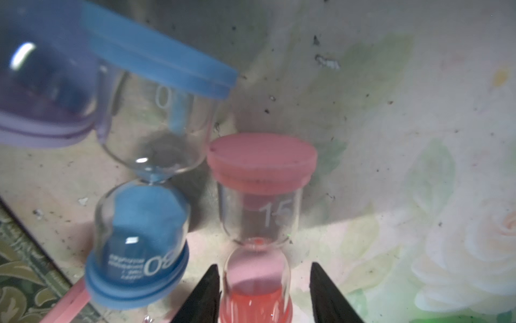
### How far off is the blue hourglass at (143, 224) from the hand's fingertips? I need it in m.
0.060

